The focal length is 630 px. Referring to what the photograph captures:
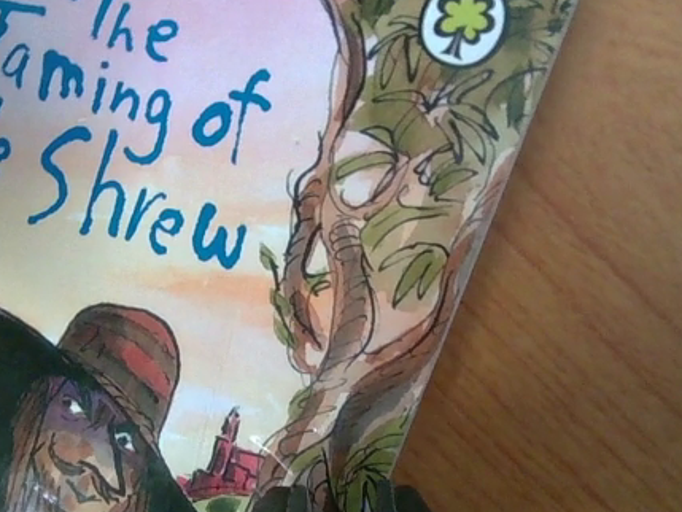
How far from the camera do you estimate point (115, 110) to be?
103 millimetres

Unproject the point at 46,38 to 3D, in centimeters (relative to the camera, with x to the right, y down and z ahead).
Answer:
(-5.0, -3.7, 10.7)

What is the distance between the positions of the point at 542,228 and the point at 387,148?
26 mm

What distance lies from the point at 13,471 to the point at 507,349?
8.1cm

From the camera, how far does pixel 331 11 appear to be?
0.323 feet

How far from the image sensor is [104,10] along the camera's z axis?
105 mm

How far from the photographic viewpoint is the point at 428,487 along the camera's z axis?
0.094 meters

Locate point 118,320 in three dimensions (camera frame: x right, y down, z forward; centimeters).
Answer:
(-3.6, 1.0, 9.8)

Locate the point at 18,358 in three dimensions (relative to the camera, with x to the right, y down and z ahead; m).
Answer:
(-0.053, 0.017, 0.101)

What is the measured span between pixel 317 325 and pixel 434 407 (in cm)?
2.2

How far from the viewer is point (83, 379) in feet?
0.322

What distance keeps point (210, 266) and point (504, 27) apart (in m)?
0.057

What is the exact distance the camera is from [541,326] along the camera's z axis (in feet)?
0.306

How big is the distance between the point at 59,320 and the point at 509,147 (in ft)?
0.249

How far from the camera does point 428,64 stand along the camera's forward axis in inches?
3.74

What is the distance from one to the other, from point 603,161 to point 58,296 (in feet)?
0.289

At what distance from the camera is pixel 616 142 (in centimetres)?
9.4

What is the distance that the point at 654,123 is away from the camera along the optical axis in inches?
3.69
